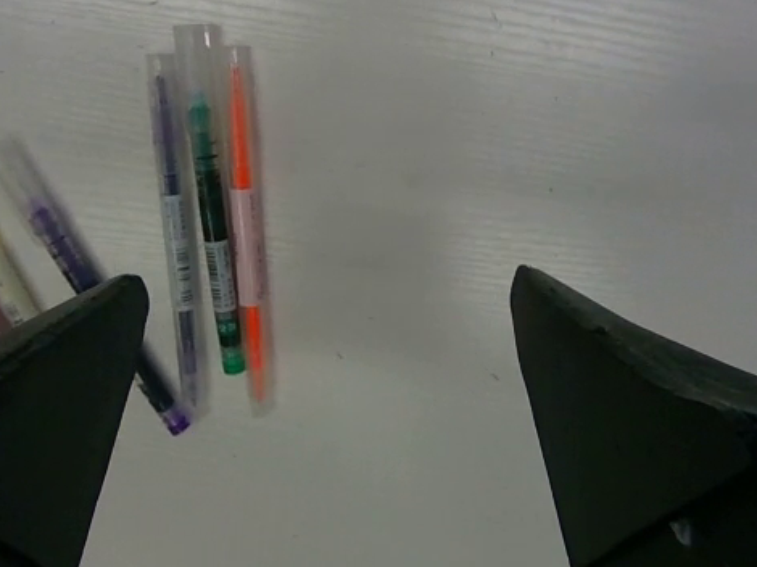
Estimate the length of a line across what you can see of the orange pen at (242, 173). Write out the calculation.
Real size ~ 14.9 cm
Opposite edges: (233, 47), (260, 402)
Apparent size = sqrt((260 - 233)**2 + (402 - 47)**2) = 356 px
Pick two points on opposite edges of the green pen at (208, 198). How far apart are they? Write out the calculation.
Real size ~ 13.8 cm
Opposite edges: (196, 24), (221, 361)
Apparent size = sqrt((221 - 196)**2 + (361 - 24)**2) = 338 px
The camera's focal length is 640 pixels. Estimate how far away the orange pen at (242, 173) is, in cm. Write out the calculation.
Distance from the camera = focal length * real size / apparent size = 640 * 14.9 / 356 = 26.8 cm
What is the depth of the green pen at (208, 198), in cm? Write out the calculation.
Distance from the camera = focal length * real size / apparent size = 640 * 13.8 / 338 = 26.1 cm
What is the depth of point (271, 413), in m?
0.28
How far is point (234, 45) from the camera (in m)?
0.24
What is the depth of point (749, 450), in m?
0.06
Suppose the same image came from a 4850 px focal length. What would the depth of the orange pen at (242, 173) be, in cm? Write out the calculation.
Distance from the camera = focal length * real size / apparent size = 4850 * 14.9 / 356 = 203.0 cm
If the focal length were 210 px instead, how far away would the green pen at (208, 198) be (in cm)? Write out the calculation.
Distance from the camera = focal length * real size / apparent size = 210 * 13.8 / 338 = 8.6 cm
